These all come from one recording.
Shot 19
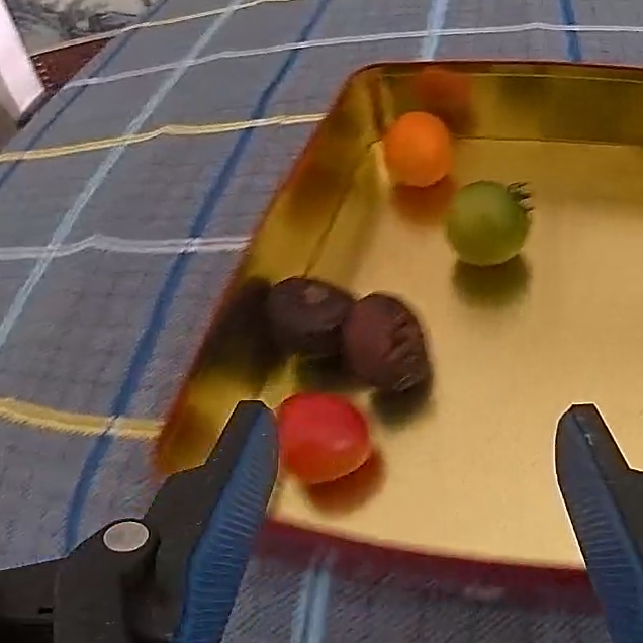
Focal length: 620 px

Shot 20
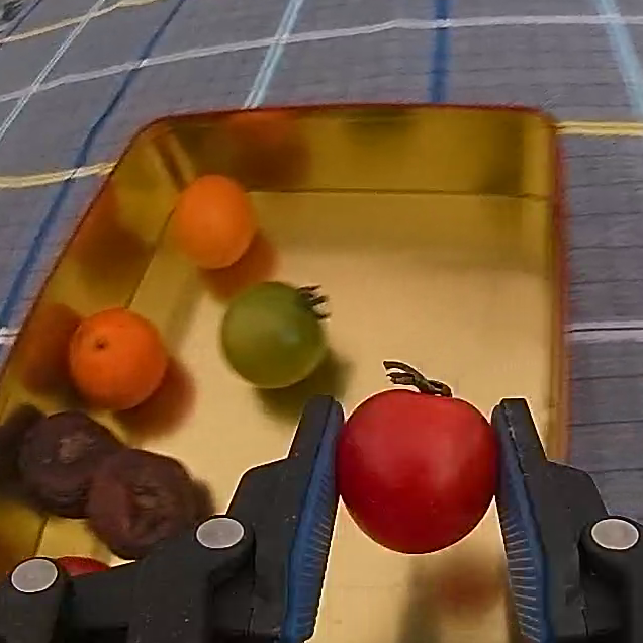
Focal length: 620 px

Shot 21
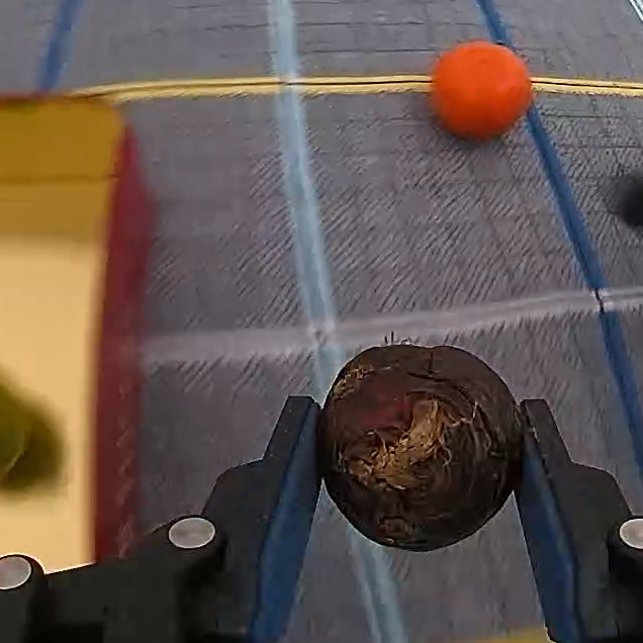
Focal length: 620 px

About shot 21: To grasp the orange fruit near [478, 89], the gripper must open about 42 mm.
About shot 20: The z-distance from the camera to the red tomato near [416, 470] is 96 mm.
